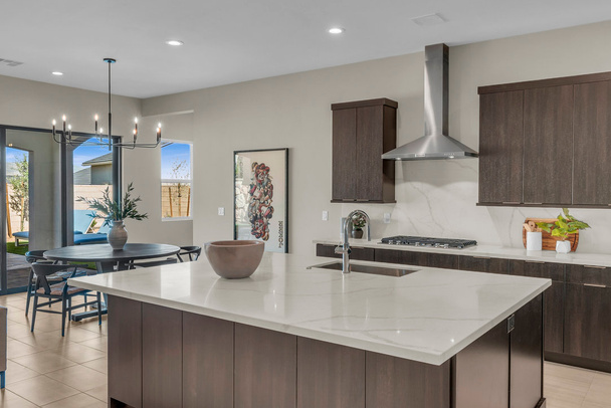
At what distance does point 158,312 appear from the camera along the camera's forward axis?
2805mm

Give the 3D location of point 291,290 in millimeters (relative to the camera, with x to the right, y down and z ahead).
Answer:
(-64, 435, 2536)

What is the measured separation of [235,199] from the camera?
22.0ft

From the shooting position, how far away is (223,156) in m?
6.90

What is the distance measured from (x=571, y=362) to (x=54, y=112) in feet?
21.9

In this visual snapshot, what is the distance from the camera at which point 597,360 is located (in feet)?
12.2

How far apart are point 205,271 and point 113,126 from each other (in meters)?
5.12

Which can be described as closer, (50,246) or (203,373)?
(203,373)

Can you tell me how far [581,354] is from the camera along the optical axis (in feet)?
12.4

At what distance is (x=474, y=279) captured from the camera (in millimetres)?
2754

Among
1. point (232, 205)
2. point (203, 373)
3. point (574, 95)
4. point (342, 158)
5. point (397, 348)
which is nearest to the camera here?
point (397, 348)

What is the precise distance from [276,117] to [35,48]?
104 inches

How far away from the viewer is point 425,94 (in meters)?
4.87

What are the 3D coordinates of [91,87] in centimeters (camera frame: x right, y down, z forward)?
(-294, -161, 709)

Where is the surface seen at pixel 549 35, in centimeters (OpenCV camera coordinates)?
(215, -148, 432)

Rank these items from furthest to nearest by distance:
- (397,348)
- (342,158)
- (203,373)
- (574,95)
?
(342,158), (574,95), (203,373), (397,348)

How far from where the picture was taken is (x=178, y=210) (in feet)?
28.2

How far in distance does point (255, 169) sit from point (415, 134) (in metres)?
2.24

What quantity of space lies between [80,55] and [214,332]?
402 cm

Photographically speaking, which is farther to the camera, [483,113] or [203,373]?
[483,113]

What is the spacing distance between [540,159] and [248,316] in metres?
3.24

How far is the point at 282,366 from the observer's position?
2285mm

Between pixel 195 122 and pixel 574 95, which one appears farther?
pixel 195 122
